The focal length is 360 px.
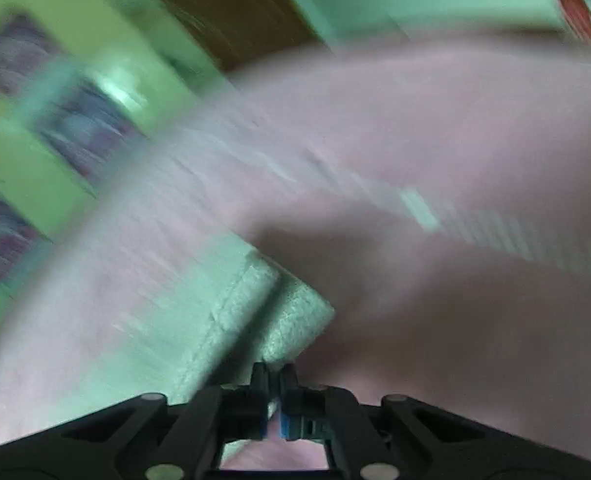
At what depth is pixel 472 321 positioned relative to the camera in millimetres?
119

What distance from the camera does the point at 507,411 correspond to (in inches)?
3.54

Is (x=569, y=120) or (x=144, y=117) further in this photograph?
(x=144, y=117)

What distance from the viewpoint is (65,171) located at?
1.603 metres

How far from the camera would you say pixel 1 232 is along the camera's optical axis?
4.867 feet

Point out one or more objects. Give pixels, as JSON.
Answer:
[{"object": "pants", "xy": [264, 309]}]

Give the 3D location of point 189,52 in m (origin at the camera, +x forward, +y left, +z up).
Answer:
(2.154, 0.679, 1.276)

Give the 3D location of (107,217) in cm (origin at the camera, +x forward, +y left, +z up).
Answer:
(66.7, 37.3, 5.5)

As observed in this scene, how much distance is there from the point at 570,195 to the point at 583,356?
0.244 feet

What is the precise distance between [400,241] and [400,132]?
4.04 inches

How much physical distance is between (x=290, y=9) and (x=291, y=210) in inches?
112.41

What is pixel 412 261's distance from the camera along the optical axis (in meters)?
0.156

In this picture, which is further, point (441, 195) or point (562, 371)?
point (441, 195)

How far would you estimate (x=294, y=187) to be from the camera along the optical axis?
0.269 m

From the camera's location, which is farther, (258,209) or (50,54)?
(50,54)

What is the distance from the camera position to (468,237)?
0.146 meters

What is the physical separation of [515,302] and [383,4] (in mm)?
2557

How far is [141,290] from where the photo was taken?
1.063ft
